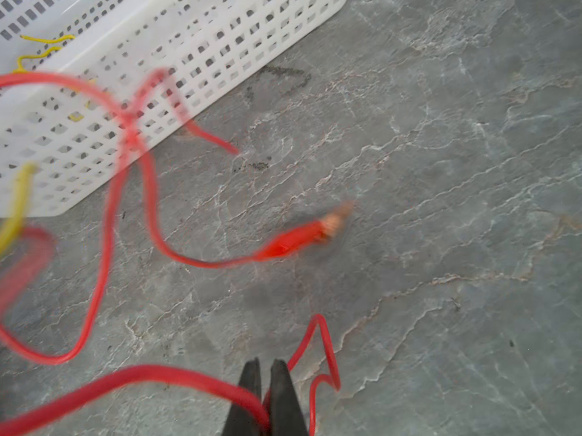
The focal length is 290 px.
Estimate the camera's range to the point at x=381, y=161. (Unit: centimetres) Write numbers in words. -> Eighteen centimetres
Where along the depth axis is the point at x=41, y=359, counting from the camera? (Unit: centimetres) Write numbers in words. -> Eighteen centimetres
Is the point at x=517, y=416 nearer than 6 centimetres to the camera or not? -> No
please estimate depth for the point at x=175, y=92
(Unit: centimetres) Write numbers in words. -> Seventeen centimetres
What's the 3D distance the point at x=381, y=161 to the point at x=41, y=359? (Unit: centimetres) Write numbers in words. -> Twenty-six centimetres
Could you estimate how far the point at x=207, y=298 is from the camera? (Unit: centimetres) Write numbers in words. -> Eighteen centimetres
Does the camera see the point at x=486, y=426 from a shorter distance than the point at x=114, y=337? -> Yes
